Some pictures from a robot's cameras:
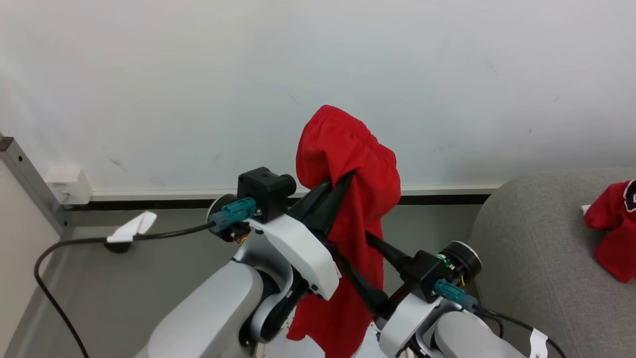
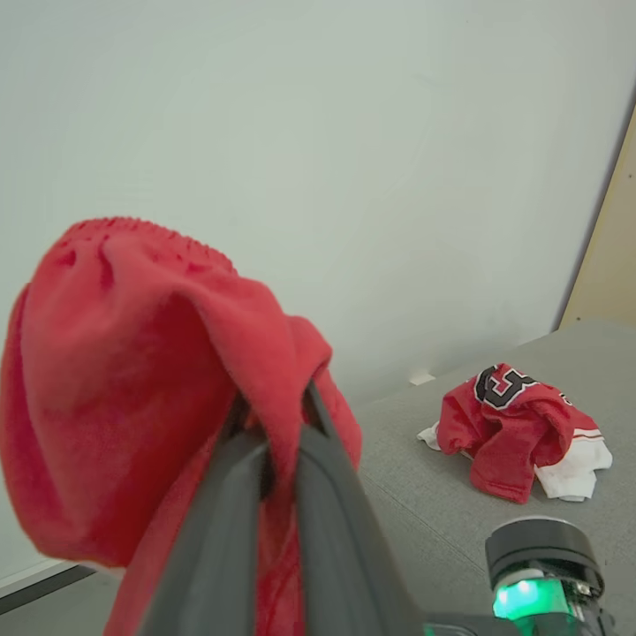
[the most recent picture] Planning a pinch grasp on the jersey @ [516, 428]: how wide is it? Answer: about 195 mm
